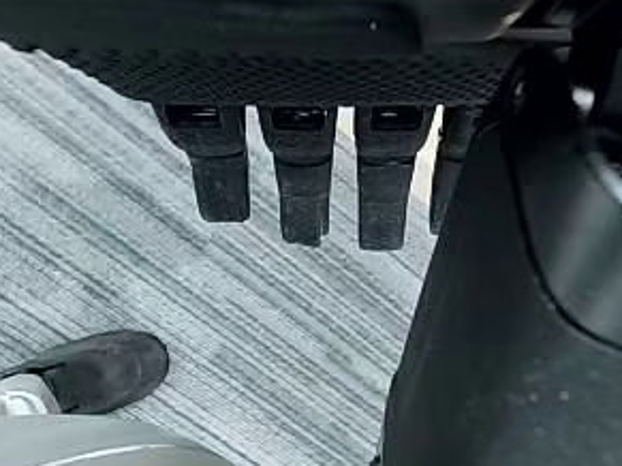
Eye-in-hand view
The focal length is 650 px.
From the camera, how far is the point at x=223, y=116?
4.8 inches from the camera.
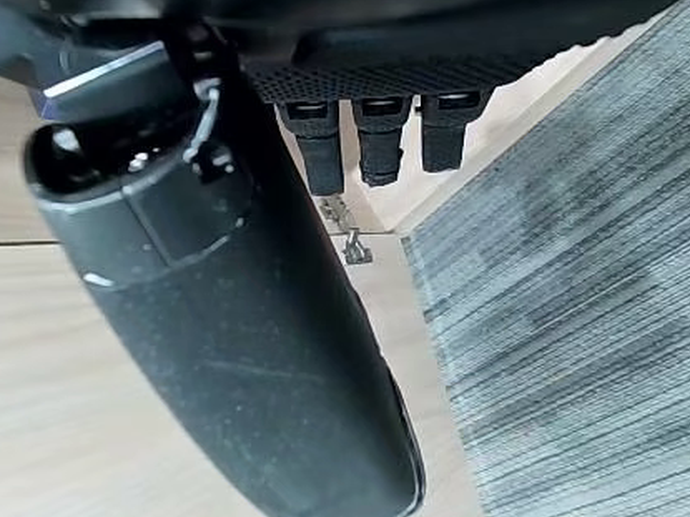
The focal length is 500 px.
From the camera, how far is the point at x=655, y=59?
21.8 inches from the camera.
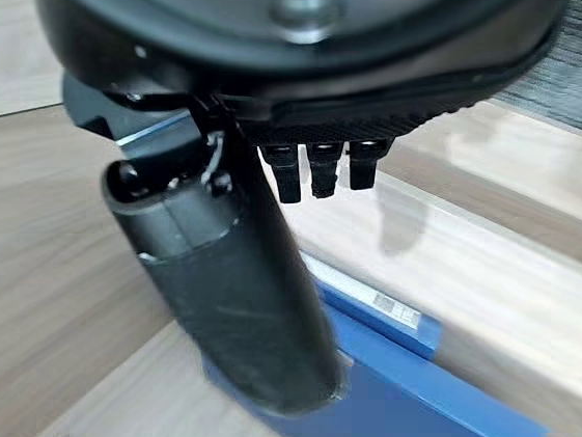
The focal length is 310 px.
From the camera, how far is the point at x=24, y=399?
11.6 inches from the camera.
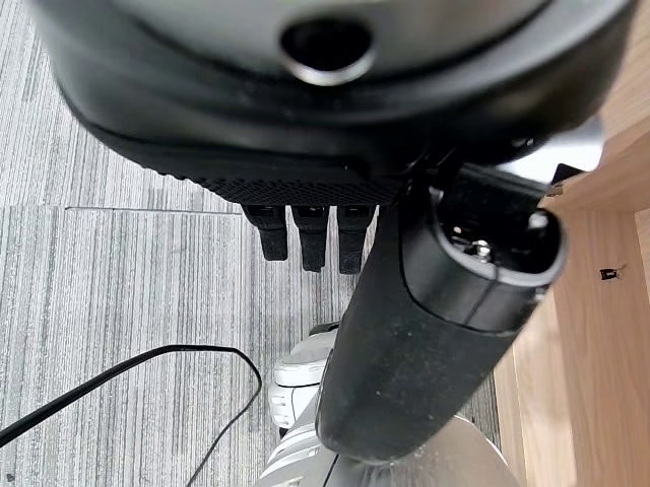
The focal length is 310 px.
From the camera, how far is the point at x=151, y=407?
21.5 inches from the camera.
